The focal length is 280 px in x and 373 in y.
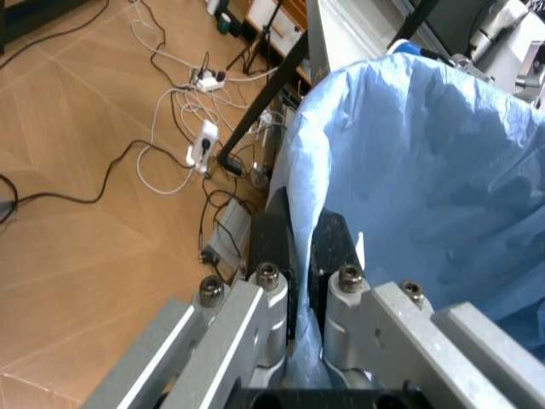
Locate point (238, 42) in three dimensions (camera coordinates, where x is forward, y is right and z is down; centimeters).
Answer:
(223.7, -28.4, -102.0)

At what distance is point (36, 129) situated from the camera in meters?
0.907

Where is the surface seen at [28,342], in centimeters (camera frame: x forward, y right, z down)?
(65.4, -59.5, 24.7)

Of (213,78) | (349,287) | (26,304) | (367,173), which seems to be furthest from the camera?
(213,78)

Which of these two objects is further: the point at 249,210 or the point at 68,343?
the point at 249,210

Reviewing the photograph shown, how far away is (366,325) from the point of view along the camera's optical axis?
0.080 m

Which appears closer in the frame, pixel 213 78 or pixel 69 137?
pixel 69 137

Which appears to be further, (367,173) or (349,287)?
(367,173)

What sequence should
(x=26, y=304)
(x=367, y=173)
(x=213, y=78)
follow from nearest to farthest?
1. (x=367, y=173)
2. (x=26, y=304)
3. (x=213, y=78)

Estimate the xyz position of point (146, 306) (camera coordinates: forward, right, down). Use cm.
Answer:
(85.9, -39.8, 23.5)

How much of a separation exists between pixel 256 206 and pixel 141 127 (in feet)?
1.958

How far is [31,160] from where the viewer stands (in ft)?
2.788

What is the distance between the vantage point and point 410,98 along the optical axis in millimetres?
174

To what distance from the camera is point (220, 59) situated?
6.313 ft

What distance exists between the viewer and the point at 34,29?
1.064 m

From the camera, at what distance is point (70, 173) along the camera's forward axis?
2.974 feet

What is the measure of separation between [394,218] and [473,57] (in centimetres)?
125.2

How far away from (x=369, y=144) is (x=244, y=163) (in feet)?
4.450

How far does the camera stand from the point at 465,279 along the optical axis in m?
0.214

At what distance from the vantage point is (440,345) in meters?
0.062

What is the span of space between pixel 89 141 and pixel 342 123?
3.689 ft

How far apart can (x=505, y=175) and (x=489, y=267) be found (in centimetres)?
5.4

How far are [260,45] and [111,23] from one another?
1126mm
